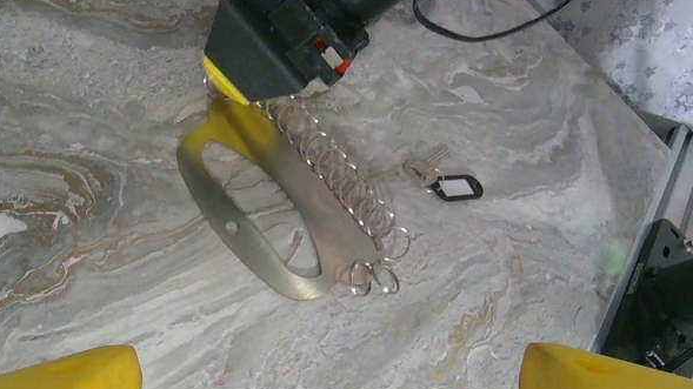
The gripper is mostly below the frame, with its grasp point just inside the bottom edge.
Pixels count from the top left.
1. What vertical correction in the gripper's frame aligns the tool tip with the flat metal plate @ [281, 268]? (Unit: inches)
down: 3.0 in
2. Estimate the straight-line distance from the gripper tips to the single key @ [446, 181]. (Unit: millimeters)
275 mm
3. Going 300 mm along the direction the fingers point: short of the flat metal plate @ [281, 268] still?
no
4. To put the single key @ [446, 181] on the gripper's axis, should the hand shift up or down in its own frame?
down
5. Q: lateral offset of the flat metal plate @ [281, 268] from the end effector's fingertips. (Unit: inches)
left: 1.0 in
